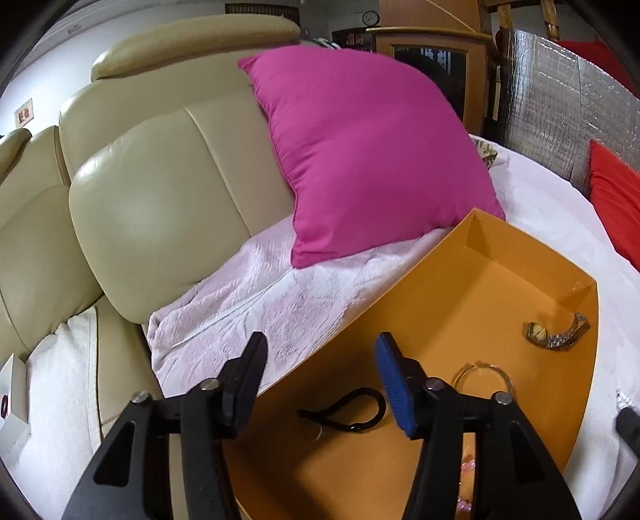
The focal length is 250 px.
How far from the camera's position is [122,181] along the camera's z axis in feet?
0.772

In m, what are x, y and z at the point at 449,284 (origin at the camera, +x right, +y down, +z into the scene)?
(0.145, 0.011, 0.249)

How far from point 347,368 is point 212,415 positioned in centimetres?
14.7

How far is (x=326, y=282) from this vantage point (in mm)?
280

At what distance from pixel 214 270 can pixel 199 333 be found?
0.085 meters

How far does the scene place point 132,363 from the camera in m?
0.249

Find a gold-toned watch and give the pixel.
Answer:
(539, 333)

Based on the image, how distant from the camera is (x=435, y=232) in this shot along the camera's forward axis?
0.307 m

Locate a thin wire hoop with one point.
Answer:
(482,376)

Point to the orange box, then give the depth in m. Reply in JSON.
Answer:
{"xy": [459, 303], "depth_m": 0.228}

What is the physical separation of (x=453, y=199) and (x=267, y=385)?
319mm

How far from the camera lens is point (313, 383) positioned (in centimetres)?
17.0

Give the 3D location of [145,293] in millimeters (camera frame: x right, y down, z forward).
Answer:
(-234, 25, 269)

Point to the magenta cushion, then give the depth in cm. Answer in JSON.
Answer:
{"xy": [360, 159], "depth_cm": 24.3}

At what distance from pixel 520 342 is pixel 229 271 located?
343mm

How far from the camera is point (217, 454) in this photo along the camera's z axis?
46 millimetres

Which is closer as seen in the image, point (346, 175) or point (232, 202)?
point (346, 175)

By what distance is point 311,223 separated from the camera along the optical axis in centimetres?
27.5

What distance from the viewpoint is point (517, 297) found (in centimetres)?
22.1

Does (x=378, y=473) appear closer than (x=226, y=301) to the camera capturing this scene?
Yes

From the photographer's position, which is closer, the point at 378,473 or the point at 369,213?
the point at 378,473
